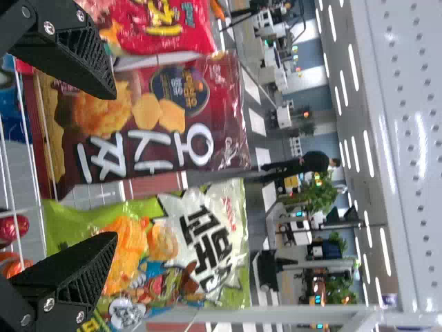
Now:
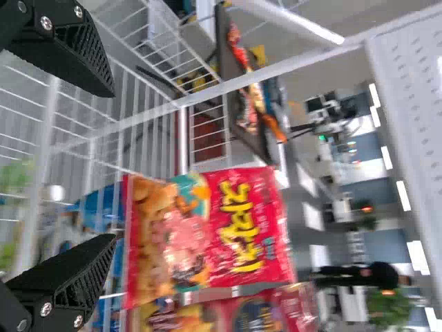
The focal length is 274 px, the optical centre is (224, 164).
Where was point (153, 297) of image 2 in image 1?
hidden
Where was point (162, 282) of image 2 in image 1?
hidden
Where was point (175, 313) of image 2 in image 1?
hidden
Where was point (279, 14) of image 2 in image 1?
out of view
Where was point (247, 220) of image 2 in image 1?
out of view
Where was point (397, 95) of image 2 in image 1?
out of view
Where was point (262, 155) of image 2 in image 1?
hidden
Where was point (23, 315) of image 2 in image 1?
on the gripper
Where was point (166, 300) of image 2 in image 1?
hidden
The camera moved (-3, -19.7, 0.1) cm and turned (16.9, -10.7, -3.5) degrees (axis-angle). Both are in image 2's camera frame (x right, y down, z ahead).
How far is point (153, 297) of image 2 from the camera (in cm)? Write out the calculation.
Match in image 1: hidden, so can't triangulate
Depth ≈ 33.4 cm
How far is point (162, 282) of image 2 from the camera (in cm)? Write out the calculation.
Match in image 1: hidden, so can't triangulate
Depth ≈ 33.6 cm
